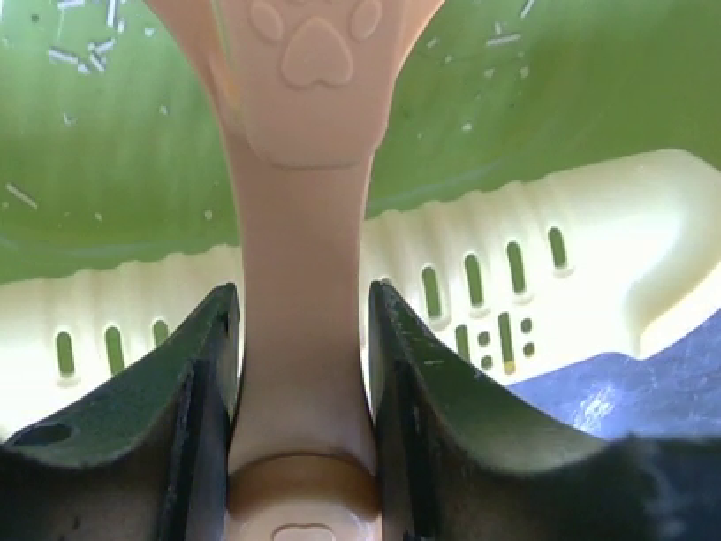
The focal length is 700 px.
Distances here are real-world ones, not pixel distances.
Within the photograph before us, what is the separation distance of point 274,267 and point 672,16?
0.17m

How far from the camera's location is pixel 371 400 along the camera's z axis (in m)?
0.14

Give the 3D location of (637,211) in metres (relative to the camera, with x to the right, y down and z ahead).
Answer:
(0.073, -0.016, 0.188)

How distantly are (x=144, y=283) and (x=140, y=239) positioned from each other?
8.6cm

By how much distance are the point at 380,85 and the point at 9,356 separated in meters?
0.12

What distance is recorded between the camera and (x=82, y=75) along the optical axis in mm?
204

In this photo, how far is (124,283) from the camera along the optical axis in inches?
6.81

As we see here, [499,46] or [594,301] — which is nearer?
[594,301]

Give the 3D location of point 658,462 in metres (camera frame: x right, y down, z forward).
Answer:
(0.016, 0.010, 0.039)

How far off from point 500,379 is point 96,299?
119 millimetres

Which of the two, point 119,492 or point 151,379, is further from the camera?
point 151,379

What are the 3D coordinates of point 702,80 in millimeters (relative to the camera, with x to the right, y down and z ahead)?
(94, -52, 192)

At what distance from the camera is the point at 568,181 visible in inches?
7.47

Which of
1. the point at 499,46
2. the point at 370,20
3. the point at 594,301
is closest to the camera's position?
the point at 370,20

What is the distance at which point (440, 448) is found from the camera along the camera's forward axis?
0.261 feet

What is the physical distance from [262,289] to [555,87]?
18.5 centimetres

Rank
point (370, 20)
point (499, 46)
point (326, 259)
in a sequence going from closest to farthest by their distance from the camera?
point (370, 20) < point (326, 259) < point (499, 46)

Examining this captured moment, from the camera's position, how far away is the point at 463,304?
193 mm

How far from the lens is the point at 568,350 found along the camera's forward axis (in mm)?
215

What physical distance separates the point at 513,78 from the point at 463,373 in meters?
0.17

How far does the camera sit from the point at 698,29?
0.657 ft

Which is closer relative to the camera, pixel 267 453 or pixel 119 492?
pixel 119 492

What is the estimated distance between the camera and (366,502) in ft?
0.40
